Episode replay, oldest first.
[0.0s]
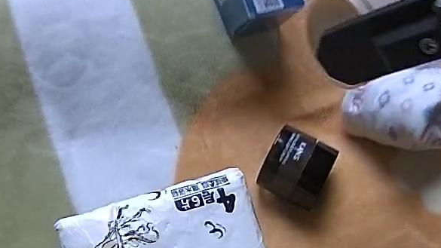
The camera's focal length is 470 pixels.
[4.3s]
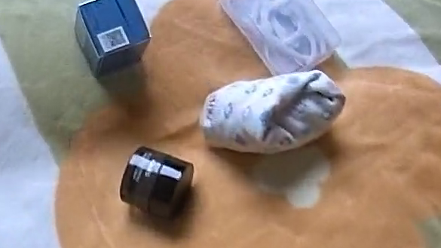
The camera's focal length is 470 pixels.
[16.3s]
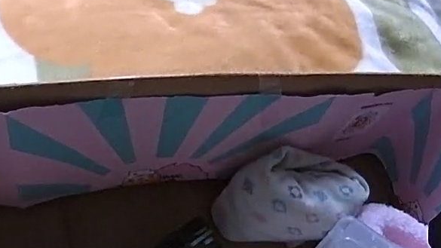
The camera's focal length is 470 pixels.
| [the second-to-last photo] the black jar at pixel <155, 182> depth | 25.4 cm |
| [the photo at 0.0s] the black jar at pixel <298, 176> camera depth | 22.1 cm |
